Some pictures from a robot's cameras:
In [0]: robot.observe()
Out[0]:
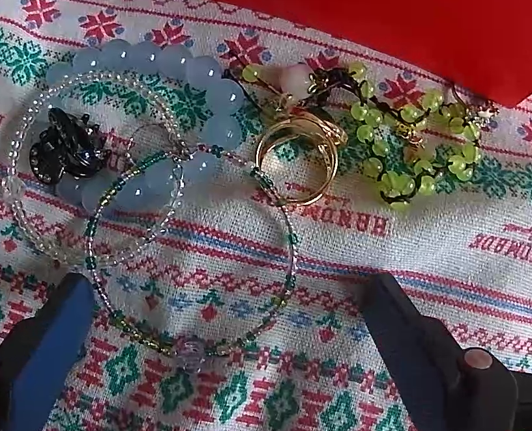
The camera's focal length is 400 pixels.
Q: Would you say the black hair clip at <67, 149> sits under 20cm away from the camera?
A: yes
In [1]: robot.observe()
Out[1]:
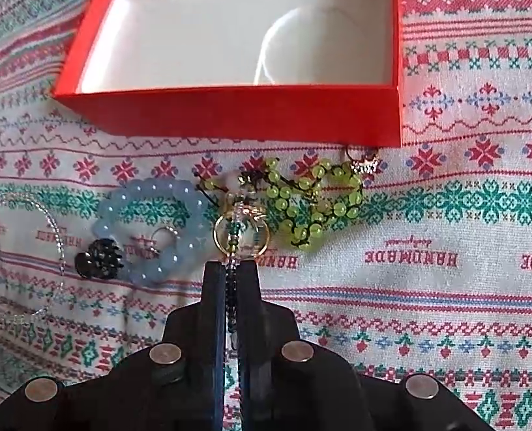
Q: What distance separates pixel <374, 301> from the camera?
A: 17.0cm
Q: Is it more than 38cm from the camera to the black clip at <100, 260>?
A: no
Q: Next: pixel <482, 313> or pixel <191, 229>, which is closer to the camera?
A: pixel <482, 313>
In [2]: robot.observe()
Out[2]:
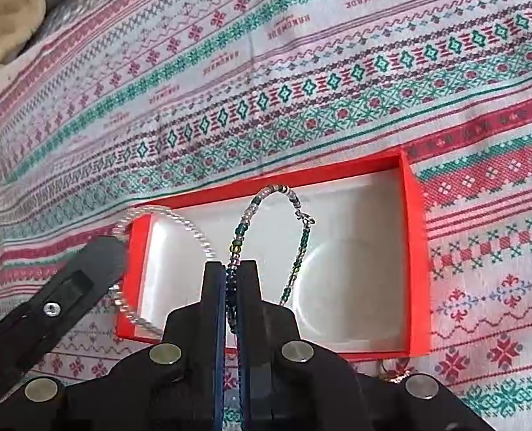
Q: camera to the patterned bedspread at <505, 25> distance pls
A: 21.3cm
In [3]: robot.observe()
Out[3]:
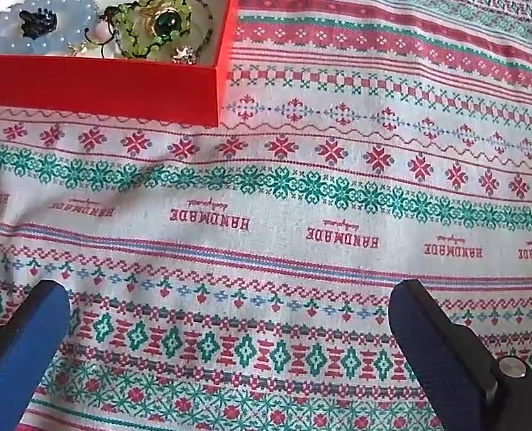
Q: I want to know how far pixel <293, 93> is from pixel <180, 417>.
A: 19.7cm
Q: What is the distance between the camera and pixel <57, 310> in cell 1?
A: 22.1cm
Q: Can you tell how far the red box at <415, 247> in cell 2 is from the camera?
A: 17.2cm
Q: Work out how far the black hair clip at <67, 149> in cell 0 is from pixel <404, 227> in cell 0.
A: 10.4cm
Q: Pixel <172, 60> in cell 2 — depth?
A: 37.3cm
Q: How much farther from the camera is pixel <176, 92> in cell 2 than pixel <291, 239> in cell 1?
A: 17.9cm
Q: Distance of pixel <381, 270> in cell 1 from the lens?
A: 17.1cm
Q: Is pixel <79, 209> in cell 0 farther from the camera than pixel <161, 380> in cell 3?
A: no
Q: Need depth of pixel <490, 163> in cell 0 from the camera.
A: 12.2cm
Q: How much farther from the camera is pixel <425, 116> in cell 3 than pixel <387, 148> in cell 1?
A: 6.0cm
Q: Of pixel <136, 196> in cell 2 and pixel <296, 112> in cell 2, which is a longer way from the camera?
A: pixel <136, 196> in cell 2
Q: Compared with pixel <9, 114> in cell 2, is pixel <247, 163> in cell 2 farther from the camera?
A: no
